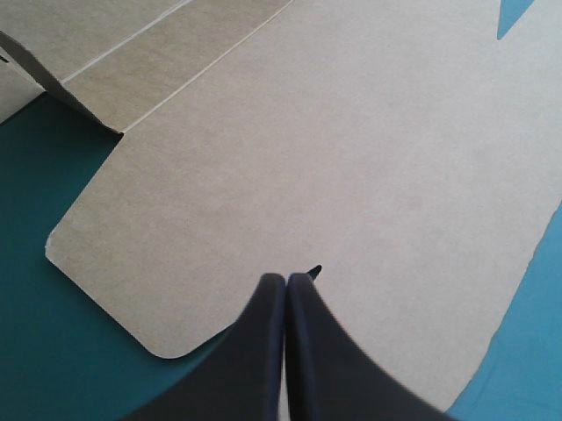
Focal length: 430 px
[request] So how far away from us is pixel (467, 299) in this picture?
[reply] Its depth is about 25.9 centimetres.
[request] Find the distance between pixel (538, 200) and the camera.
[reply] Approximately 29.8 centimetres.
[request] Estimate depth: pixel (510, 105).
[reply] Its depth is about 34.7 centimetres.
